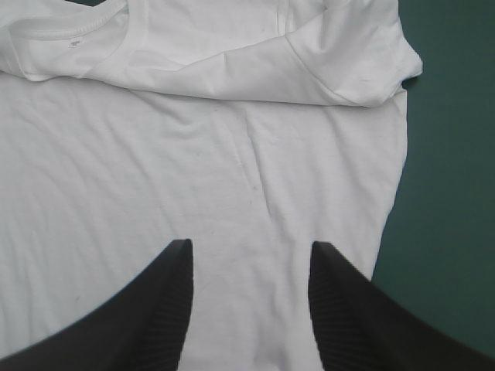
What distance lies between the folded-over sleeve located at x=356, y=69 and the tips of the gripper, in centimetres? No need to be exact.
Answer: 30 cm
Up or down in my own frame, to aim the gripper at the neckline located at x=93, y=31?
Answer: up
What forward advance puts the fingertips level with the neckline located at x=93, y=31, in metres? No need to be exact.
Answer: 0.39 m
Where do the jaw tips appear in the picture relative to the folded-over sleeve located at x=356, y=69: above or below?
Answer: below
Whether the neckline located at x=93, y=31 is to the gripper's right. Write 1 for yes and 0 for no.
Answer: 0
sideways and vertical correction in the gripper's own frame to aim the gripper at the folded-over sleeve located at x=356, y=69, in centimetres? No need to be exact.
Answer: right by 10 cm / up by 3 cm
